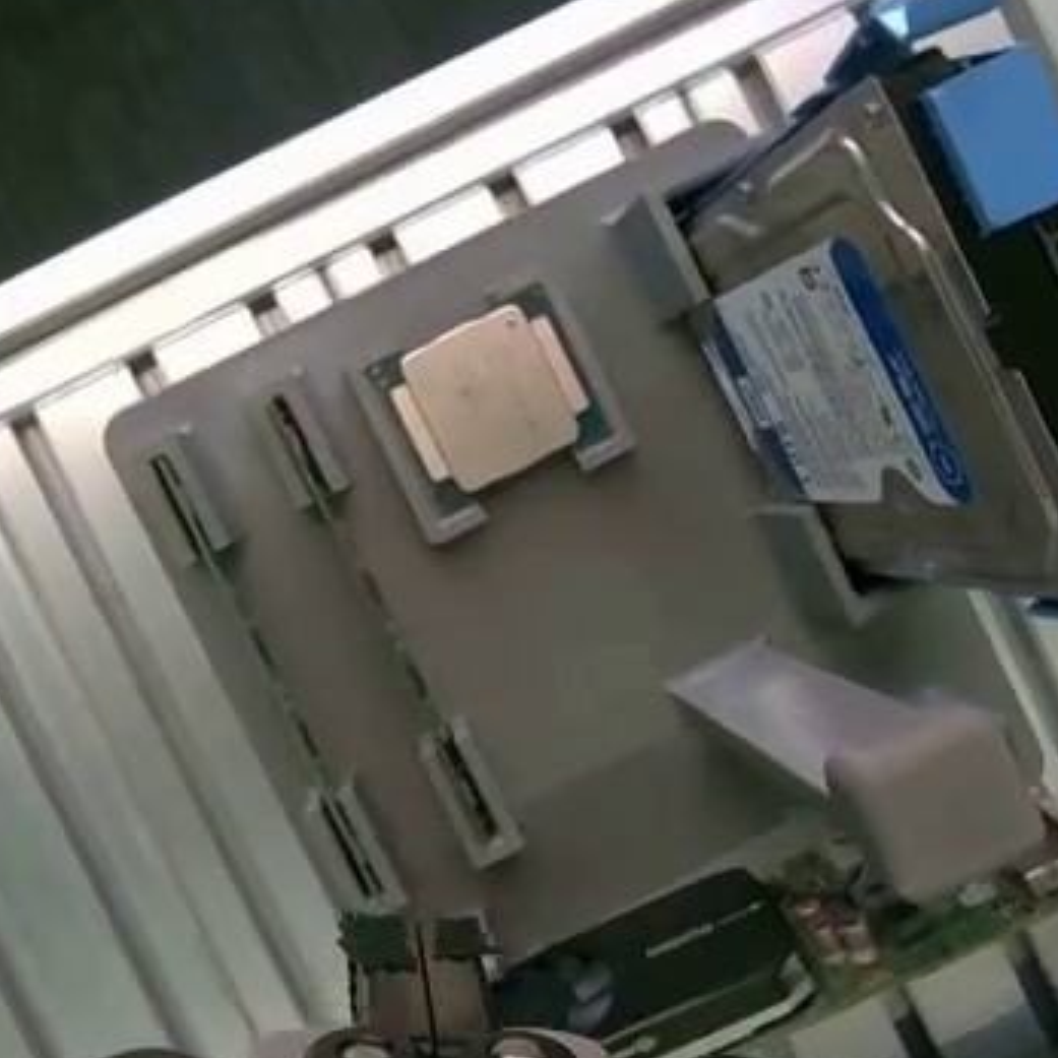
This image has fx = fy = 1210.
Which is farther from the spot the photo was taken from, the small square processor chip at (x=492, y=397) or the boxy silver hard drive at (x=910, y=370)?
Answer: the small square processor chip
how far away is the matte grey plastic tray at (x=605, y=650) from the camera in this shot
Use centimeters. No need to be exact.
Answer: around 35 centimeters
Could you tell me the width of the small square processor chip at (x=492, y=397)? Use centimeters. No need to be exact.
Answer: around 5 centimeters
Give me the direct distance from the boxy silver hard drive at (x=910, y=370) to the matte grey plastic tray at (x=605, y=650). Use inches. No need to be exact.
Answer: around 6 inches
